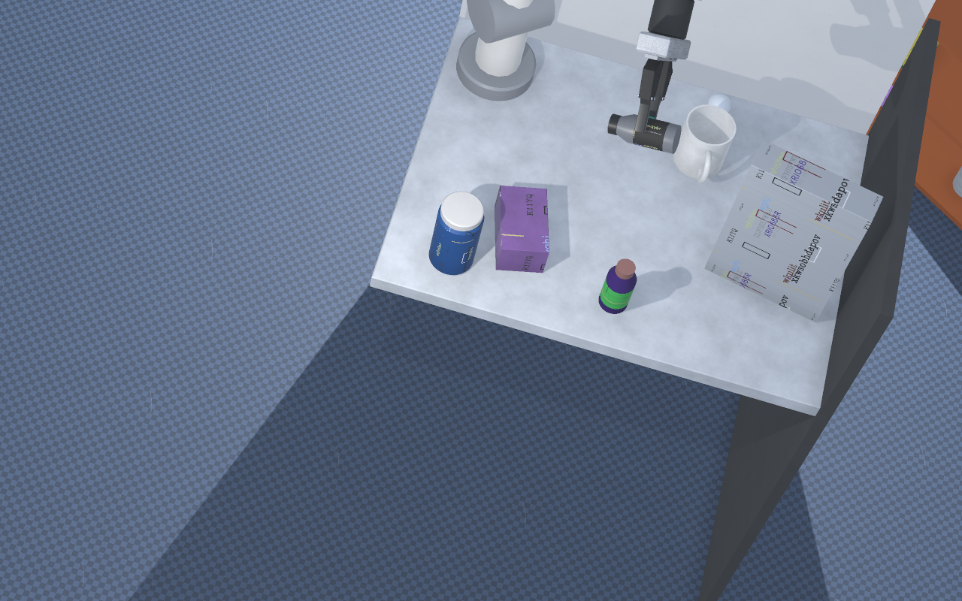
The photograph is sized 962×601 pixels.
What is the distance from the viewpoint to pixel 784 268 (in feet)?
10.330

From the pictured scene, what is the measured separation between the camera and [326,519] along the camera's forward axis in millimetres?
3833

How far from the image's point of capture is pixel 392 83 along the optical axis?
4.402 m

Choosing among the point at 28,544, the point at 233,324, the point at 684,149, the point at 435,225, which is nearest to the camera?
the point at 435,225

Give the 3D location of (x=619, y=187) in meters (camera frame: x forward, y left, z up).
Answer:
(3.303, -0.229, 0.187)

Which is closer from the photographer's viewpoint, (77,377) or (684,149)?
(684,149)

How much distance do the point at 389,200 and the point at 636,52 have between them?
845 millimetres

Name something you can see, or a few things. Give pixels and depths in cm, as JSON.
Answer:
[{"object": "box", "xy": [521, 229], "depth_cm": 315.6}]

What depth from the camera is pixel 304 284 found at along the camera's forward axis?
13.451ft

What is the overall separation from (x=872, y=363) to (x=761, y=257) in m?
1.133

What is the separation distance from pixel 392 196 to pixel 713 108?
110.7cm

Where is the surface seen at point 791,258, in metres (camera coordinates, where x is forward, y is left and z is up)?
(3.121, -0.484, 0.066)

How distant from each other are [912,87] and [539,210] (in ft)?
2.025

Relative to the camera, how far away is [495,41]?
327.0 cm

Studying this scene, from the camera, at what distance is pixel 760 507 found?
343.9 cm

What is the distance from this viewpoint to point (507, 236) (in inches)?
123.83

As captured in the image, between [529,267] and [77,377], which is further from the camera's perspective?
[77,377]

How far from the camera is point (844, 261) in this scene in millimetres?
3068
